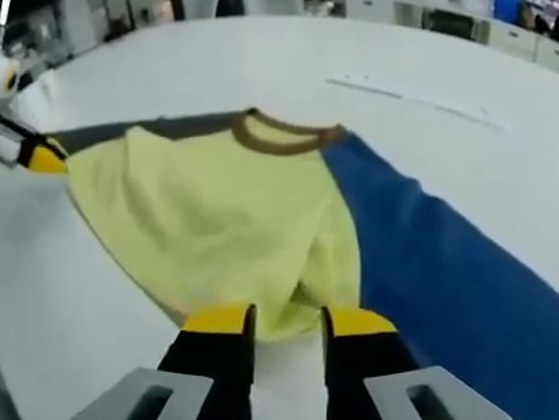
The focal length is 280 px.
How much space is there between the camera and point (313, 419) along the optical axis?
0.417 ft

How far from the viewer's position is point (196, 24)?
3.536 ft

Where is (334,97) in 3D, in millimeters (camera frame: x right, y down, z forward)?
(78, -159, 377)

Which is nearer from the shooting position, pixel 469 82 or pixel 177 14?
pixel 469 82

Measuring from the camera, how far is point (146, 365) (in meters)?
0.153

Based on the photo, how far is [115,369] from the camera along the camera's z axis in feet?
0.490

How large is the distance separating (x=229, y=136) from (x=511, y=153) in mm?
349

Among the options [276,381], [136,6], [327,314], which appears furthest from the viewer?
[136,6]

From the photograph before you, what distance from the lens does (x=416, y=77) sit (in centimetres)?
41.6

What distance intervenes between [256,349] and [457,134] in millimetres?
318

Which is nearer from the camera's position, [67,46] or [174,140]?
[174,140]

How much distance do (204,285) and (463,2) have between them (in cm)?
241.3

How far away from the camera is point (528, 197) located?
0.208 metres

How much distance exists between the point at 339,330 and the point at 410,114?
1.076 feet

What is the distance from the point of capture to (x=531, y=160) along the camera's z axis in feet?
0.802

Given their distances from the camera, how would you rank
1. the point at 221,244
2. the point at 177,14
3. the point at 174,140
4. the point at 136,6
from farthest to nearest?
1. the point at 136,6
2. the point at 177,14
3. the point at 174,140
4. the point at 221,244

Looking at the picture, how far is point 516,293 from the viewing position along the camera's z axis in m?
0.149

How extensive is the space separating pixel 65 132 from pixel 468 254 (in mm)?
639

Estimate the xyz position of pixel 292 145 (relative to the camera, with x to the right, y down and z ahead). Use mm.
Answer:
(14, -68, 296)

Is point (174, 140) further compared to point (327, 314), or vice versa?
point (174, 140)

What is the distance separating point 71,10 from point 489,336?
6.828 m

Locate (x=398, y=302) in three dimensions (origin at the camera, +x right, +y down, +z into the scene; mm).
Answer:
(76, 62, 167)

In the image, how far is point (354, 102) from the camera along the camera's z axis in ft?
1.187
